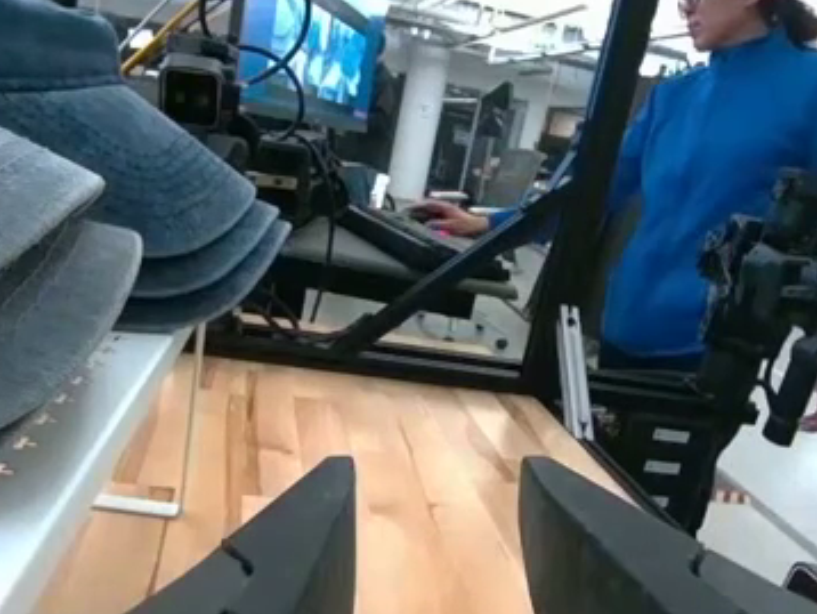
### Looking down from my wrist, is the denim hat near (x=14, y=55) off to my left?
Yes.

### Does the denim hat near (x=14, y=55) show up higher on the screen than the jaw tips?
Yes.

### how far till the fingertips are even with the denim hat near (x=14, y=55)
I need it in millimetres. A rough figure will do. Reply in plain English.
The denim hat near (x=14, y=55): 237 millimeters.

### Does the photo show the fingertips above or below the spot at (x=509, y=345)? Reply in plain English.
In the photo, the fingertips are below the spot at (x=509, y=345).

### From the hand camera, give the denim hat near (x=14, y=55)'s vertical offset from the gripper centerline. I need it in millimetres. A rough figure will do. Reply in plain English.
Move 69 millimeters up.

